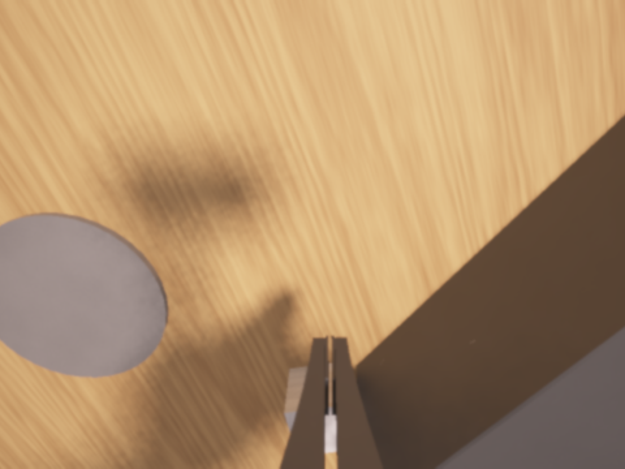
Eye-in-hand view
Tell me how much more distant pixel (453, 220) is than the box at (594, 305). In mm, please. Roughly is fine. Spell it out.
sixty-two millimetres
What's the camera depth reading for pixel (168, 439), in mm? Roughly is fine. Spell it out.
two hundred forty-five millimetres
Would the coaster at (69, 295) be more than 310 millimetres from the camera in this shot? True or false?
false
